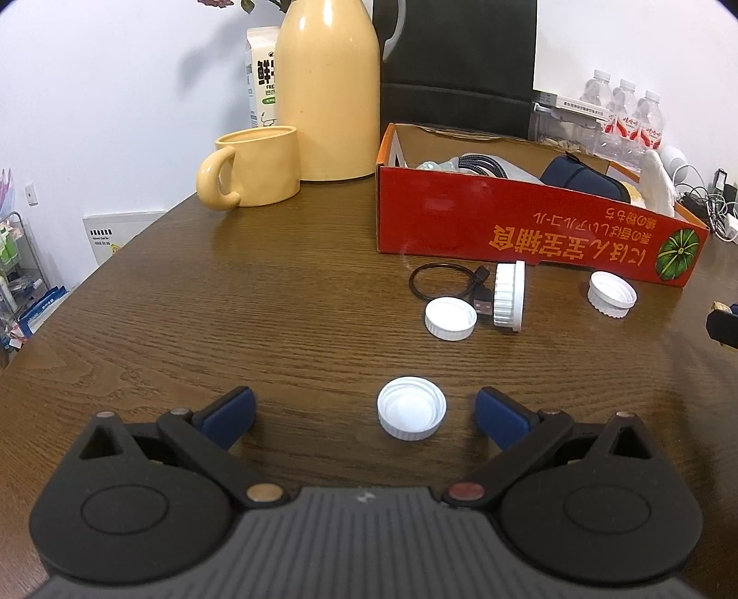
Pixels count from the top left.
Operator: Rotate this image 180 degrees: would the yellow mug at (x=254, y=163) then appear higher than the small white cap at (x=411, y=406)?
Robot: no
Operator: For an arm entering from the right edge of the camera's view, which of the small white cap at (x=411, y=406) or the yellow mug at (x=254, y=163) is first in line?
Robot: the small white cap
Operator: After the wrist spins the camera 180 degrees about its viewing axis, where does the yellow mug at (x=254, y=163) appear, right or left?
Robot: right
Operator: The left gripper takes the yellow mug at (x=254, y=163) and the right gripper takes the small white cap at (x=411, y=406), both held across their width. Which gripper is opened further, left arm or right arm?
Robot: left arm
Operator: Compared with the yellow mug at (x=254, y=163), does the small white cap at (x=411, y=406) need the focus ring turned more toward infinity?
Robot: no
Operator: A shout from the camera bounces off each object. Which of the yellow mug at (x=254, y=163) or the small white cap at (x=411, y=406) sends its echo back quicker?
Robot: the small white cap
